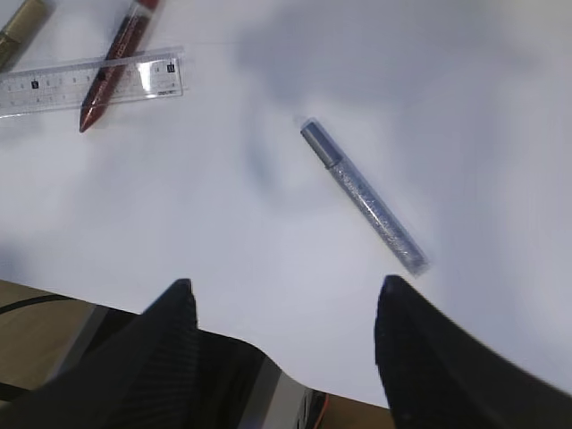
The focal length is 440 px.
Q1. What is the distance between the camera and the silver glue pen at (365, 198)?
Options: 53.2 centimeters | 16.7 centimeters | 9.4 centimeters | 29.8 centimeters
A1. 29.8 centimeters

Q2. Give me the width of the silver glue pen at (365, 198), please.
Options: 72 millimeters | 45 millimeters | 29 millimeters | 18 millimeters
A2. 18 millimeters

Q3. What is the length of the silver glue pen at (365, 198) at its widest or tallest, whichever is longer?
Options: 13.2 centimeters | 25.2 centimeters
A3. 13.2 centimeters

